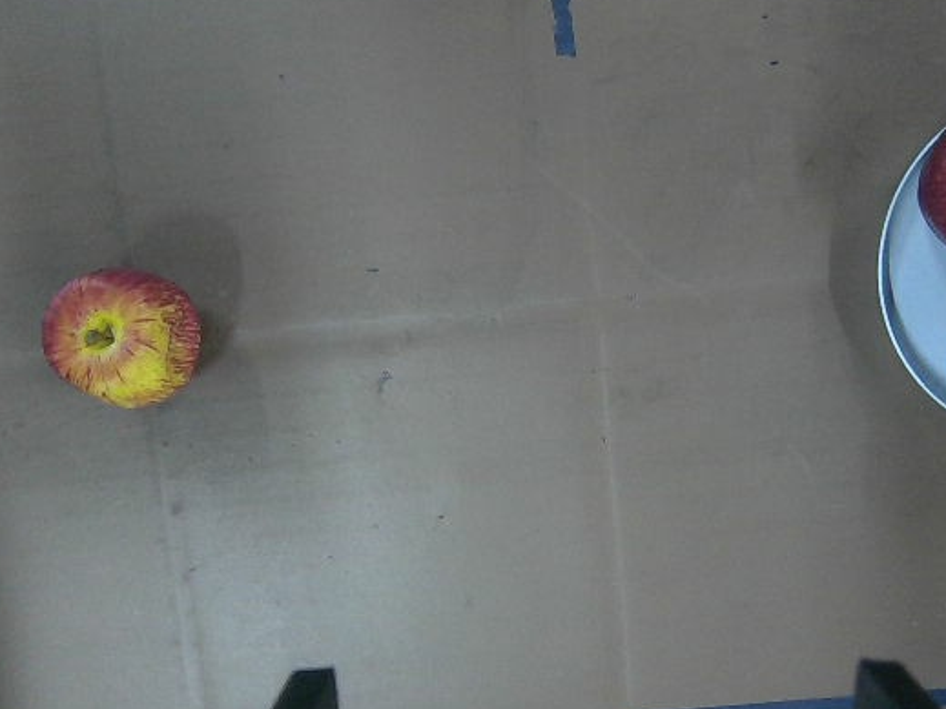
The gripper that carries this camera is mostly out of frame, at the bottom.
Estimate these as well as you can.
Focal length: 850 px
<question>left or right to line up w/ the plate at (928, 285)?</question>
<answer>Right</answer>
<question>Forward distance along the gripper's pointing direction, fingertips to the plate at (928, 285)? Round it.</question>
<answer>About 30 centimetres</answer>
